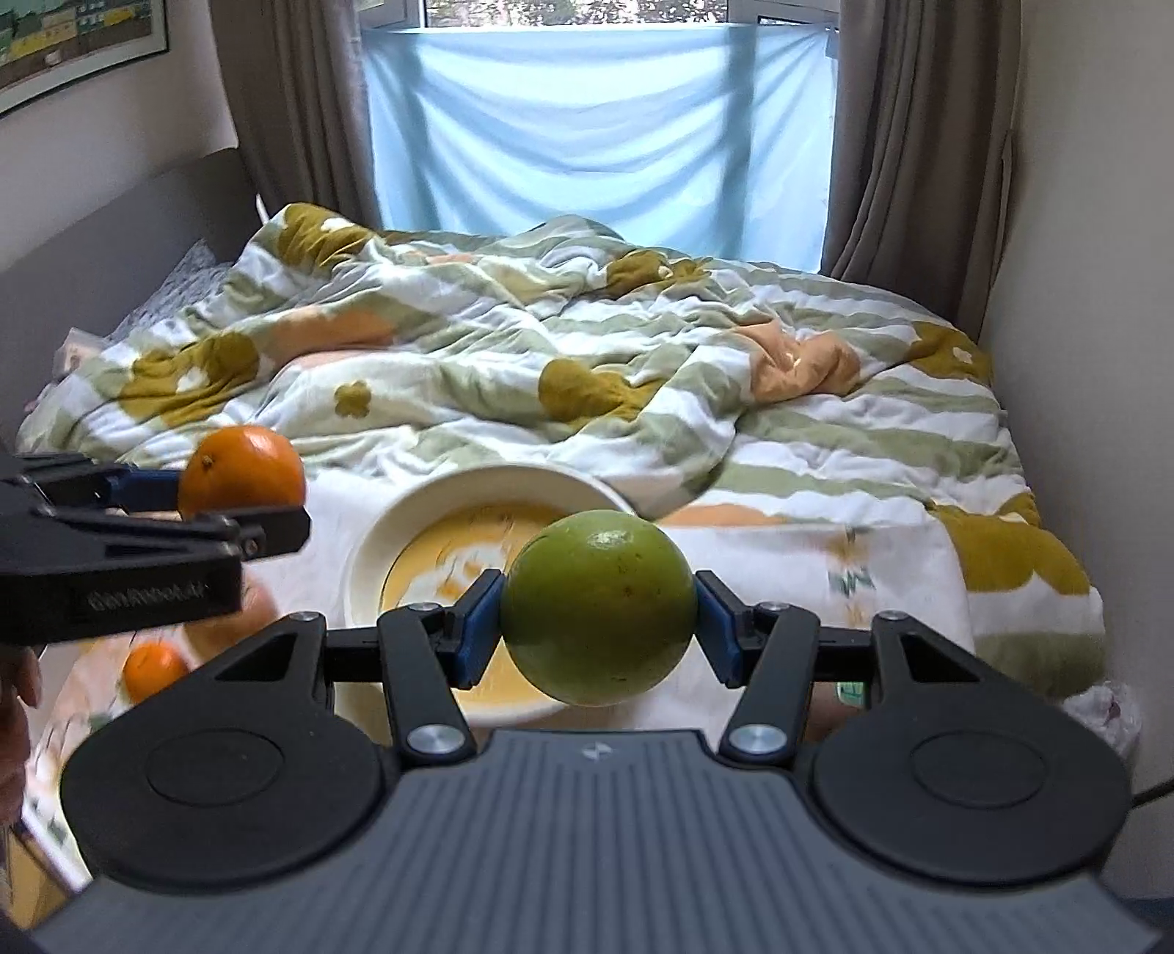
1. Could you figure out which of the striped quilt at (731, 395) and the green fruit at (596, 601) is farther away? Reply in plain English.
Of the pair the striped quilt at (731, 395) and the green fruit at (596, 601), the one farther out is the striped quilt.
